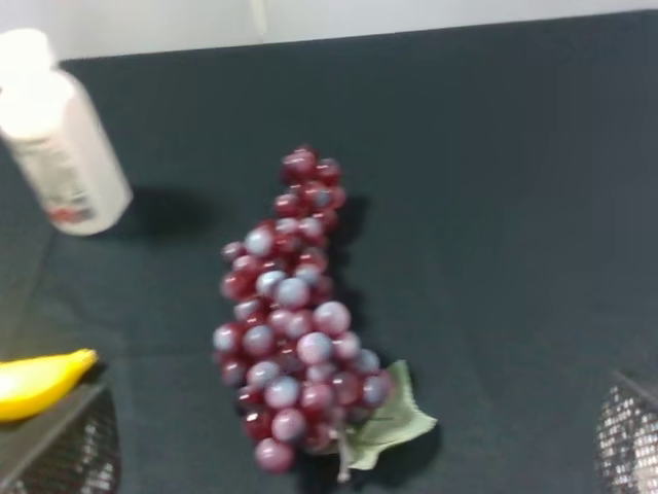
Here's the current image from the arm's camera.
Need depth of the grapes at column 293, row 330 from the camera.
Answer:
roughly 365 millimetres
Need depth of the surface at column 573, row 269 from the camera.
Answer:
roughly 442 millimetres
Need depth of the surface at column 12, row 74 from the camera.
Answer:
roughly 403 millimetres
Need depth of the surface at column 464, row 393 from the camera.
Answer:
roughly 389 millimetres
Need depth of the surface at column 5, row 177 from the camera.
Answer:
roughly 553 millimetres
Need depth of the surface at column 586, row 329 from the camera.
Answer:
roughly 410 millimetres
